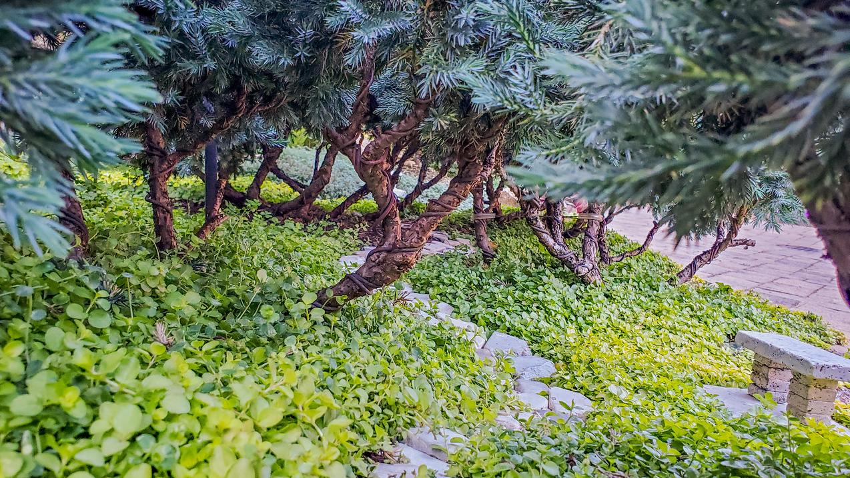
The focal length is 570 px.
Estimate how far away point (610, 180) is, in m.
0.448
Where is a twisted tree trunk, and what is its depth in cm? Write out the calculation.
Location: (409, 238)
Edges: (329, 309), (478, 146)
Apparent span = sqrt((478 - 329)^2 + (309 - 146)^2) = 221 px
Actual span ≈ 33.1 cm
Distance = focal length * actual span / apparent span = 570 * 33.1 / 221 = 85.4 cm
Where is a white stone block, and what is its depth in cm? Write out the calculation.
Location: (434, 441)
Edges: (405, 439), (463, 444)
Apparent span = sqrt((463 - 405)^2 + (444 - 439)^2) = 58 px
Actual span ≈ 7.0 cm
Distance = focal length * actual span / apparent span = 570 * 7.0 / 58 = 68.8 cm
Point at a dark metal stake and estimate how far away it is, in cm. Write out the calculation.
Location: (211, 177)
Edges: (208, 220), (213, 139)
Apparent span = sqrt((213 - 208)^2 + (220 - 139)^2) = 81 px
Actual span ≈ 19.0 cm
Distance = focal length * actual span / apparent span = 570 * 19.0 / 81 = 133.7 cm
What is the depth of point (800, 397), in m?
1.129
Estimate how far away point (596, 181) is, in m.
0.447
